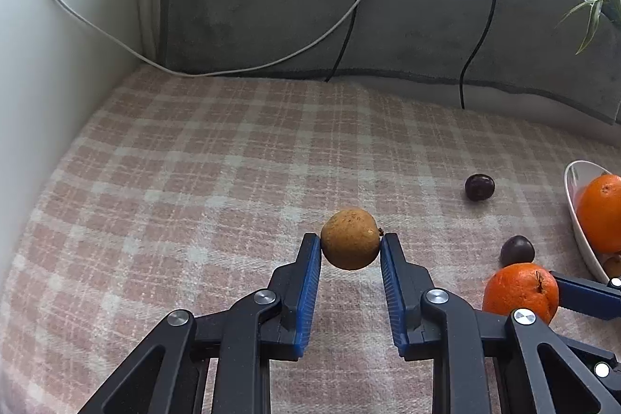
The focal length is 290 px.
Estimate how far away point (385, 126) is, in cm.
25.9
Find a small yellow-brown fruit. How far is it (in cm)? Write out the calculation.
Location: (351, 238)
Edges: (329, 262), (373, 217)
Size in pixels = sqrt((373 - 329)**2 + (262 - 217)**2) = 63 px
Actual size ~ 2.7 cm
Distance = focal length * actual size / size in pixels = 290 * 2.7 / 63 = 12.4 cm
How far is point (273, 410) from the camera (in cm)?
9.2
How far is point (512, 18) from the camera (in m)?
0.260
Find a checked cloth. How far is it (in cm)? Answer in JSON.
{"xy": [168, 161], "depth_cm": 18.3}
